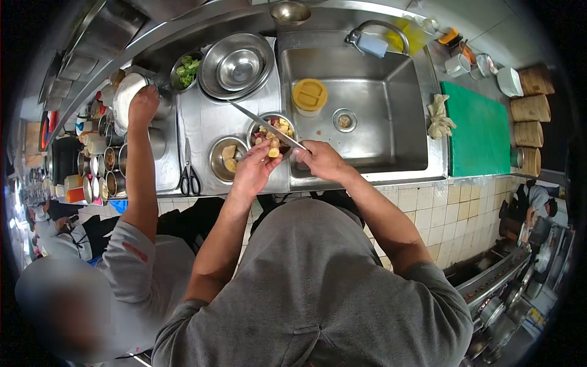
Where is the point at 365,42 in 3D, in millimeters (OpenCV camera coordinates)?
(255, -505, 502)

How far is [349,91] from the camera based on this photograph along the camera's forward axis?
0.891 metres

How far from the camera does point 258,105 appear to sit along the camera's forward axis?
22.61 inches

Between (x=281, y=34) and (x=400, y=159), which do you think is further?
(x=400, y=159)

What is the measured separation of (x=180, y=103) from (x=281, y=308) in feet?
2.458

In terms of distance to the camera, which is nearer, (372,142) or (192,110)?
(192,110)

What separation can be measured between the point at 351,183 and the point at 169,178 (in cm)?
67.7

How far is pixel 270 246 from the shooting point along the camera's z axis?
30.8 cm

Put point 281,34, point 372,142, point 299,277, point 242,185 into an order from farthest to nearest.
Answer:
point 372,142 > point 281,34 > point 242,185 > point 299,277

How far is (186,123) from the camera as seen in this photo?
60.5 cm

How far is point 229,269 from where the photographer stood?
0.382m

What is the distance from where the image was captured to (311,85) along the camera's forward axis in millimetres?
715

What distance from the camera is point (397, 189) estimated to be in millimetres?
1489

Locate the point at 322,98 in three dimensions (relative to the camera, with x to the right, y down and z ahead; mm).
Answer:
(112, -345, 713)

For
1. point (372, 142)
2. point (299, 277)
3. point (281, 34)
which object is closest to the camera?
point (299, 277)

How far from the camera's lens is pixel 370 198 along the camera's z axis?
397 mm

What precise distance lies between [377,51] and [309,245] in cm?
67.3

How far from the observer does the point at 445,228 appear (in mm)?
1634

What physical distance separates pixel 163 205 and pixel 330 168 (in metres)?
2.135

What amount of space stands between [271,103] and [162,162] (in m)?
0.516

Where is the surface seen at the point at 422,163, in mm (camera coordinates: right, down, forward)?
(740, -109, 909)

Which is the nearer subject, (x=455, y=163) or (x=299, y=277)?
(x=299, y=277)

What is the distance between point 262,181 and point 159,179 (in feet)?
1.756
